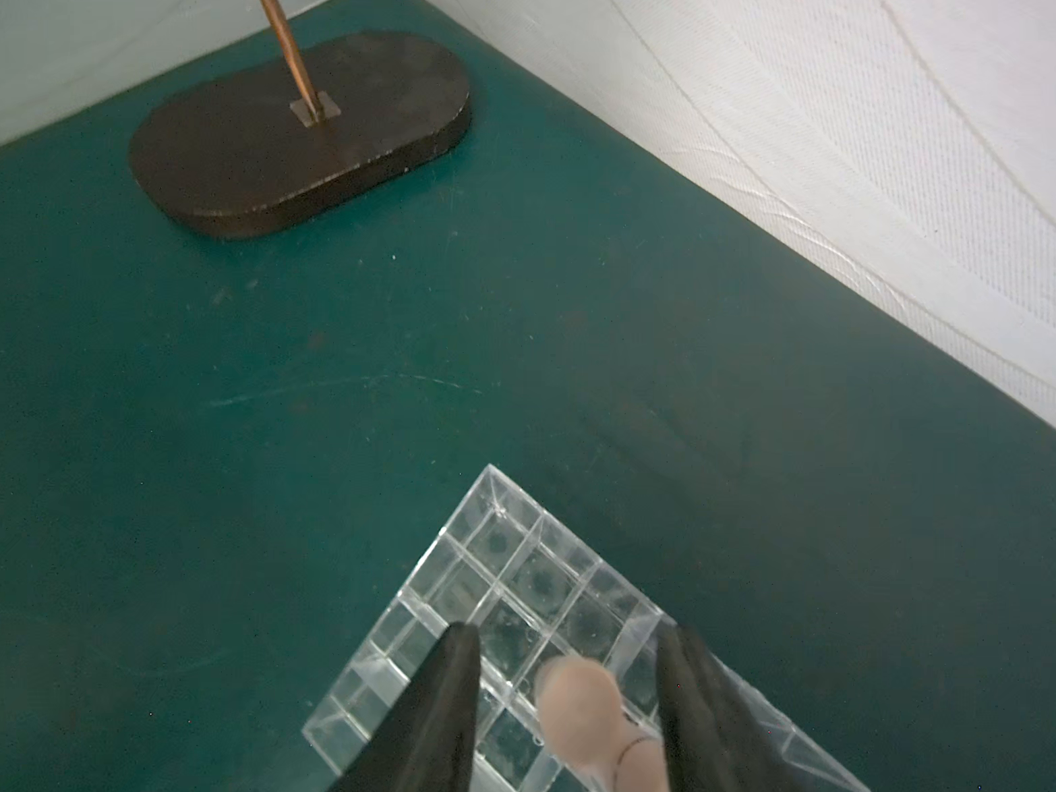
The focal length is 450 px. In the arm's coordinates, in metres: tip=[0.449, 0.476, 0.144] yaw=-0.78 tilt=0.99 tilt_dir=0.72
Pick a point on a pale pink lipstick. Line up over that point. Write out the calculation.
Pale pink lipstick: at (579, 705)
Going straight down, the gripper lands at: (532, 662)
Error right in the image ≈ 0.005 m
Error up in the image ≈ -0.009 m
Image right, in the arm's axes = (cos(yaw), sin(yaw)) = (cos(-0.78), sin(-0.78)) = (0.711, -0.703)
Image up, in the arm's axes = (-sin(yaw), cos(yaw)) = (0.703, 0.711)
Move = error right × image right + error up × image up = 0.005 × (0.711, -0.703) + (-0.009) × (0.703, 0.711) = (-0.003, -0.010) m
Goal = tip + move = (0.449, 0.476) + (-0.003, -0.010) = (0.446, 0.466) m
Distance to move = √((-0.003)² + (-0.010)²) = 0.010 m
Lined up before moving (within 0.02 m)? 0.010 < 0.02, so yes
